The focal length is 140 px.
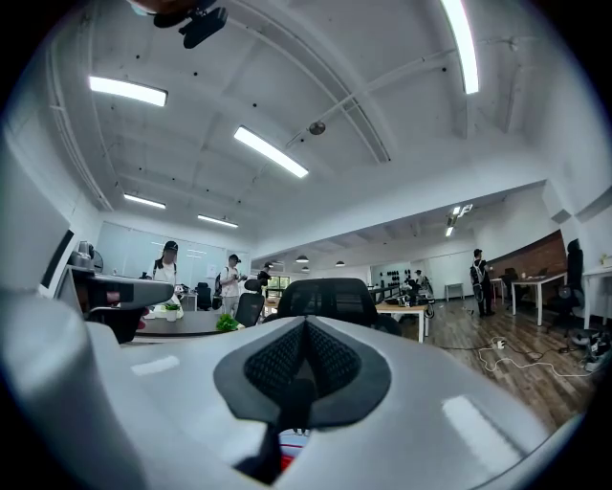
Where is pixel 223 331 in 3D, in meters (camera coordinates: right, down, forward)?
(-0.616, 0.647, 0.902)

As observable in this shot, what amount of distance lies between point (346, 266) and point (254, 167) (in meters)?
4.70

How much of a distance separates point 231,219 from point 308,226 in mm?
3208

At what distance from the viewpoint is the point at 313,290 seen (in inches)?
20.36

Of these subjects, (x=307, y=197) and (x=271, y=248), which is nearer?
(x=307, y=197)

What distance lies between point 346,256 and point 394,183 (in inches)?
153.14

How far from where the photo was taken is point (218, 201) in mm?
4120

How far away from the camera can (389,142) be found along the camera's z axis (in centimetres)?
200.1

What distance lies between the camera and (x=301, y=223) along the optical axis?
12.715ft

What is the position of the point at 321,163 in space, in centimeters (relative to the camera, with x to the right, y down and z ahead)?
(34.5, -175.4, 283.0)

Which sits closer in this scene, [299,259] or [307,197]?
[307,197]

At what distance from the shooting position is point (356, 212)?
9.067 feet

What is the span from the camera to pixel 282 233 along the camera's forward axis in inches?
173.76

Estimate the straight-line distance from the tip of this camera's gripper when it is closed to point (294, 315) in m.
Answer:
0.45

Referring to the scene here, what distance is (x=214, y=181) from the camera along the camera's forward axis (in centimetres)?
332.7

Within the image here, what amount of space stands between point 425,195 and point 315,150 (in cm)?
213.3

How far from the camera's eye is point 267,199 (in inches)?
167.84

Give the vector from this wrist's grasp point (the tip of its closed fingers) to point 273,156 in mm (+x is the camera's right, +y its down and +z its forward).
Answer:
(-426, -1271, 1668)

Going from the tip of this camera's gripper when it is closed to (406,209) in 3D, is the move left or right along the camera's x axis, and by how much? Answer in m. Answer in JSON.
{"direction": "right", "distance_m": 1.678}

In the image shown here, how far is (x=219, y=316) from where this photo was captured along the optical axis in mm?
1290

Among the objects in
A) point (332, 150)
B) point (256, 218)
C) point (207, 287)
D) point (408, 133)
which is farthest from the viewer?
point (256, 218)

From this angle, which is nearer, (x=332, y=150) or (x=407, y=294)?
(x=407, y=294)

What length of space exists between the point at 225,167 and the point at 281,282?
422.5 cm

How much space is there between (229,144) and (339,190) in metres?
2.55

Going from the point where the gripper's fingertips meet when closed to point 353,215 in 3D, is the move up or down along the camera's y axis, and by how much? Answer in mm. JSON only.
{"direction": "up", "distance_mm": 649}

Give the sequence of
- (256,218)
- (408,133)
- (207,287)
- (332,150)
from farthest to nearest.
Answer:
(256,218) → (207,287) → (332,150) → (408,133)

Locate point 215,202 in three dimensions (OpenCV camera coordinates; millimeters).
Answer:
(-2911, -1390, 4137)
